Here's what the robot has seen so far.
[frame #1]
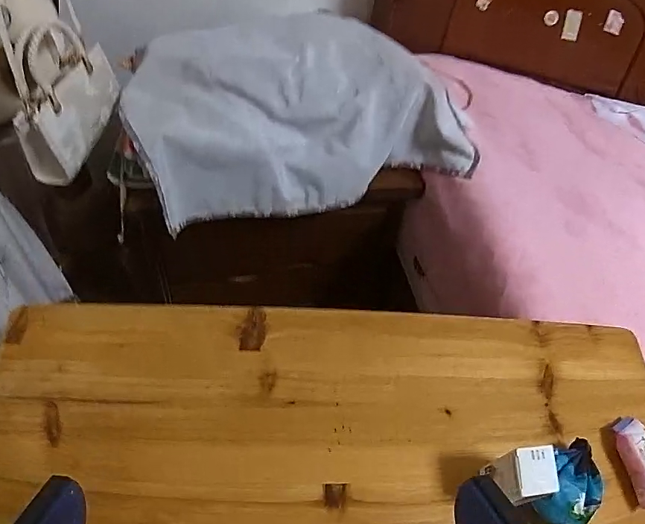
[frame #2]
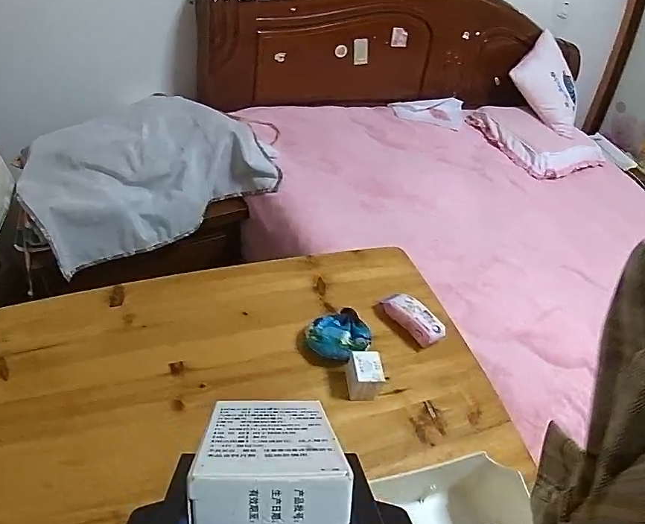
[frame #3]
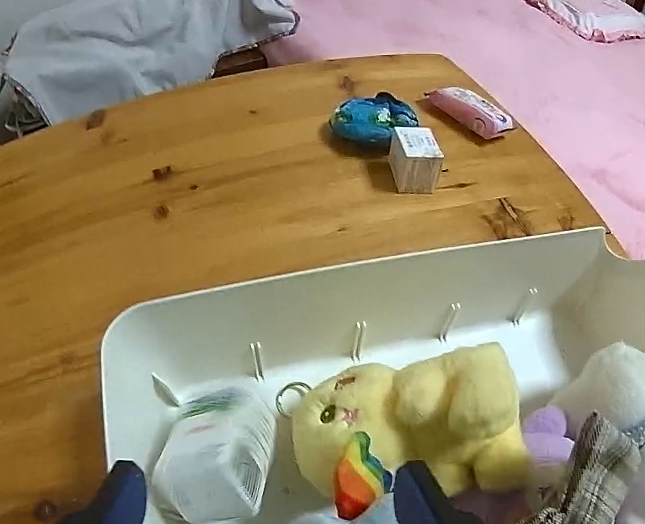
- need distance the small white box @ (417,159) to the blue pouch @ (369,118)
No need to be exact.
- 6 centimeters.
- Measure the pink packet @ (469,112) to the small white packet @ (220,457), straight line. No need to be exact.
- 37 centimeters.
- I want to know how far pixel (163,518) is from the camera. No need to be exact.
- 18 centimeters.
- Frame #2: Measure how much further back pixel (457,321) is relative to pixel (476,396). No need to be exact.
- 25 centimeters.
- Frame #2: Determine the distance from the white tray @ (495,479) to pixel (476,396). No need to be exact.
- 15 centimeters.
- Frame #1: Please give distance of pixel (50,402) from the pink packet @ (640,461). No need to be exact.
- 51 centimeters.
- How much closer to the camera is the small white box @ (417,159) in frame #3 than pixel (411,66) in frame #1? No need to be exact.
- 36 centimeters.
